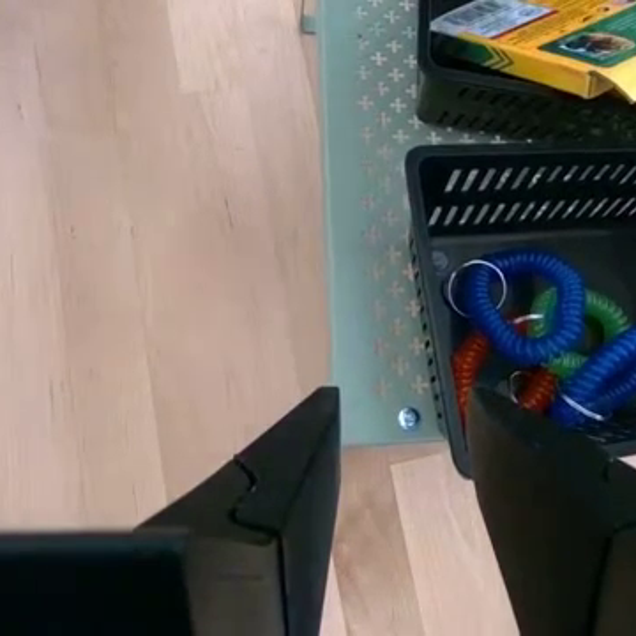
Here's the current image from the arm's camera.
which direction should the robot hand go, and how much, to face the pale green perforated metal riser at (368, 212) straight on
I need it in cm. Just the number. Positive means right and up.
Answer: -0.6, +1.0
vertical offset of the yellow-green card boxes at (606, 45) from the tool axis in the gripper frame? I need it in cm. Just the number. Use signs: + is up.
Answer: +7.7
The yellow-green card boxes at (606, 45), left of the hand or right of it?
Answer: right
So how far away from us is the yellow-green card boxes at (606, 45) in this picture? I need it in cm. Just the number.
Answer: 22.6
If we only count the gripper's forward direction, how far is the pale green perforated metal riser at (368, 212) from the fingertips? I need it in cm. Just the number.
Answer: 15.2
